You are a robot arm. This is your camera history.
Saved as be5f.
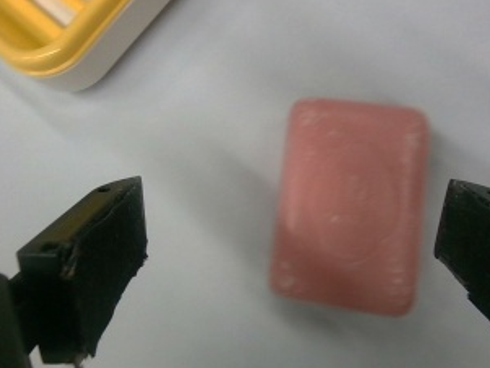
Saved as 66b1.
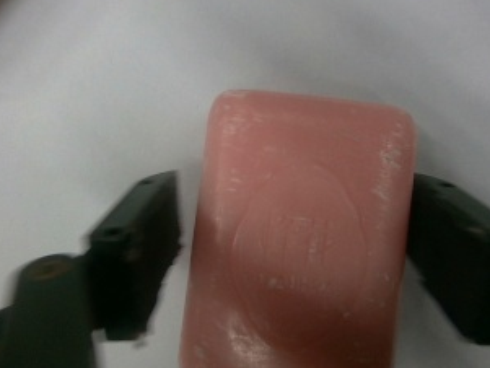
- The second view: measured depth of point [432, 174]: 0.112 m
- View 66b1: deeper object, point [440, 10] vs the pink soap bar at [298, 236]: Point [440, 10]
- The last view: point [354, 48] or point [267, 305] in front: Point [267, 305]
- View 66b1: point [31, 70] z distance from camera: 0.121 m
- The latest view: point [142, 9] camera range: 0.119 m
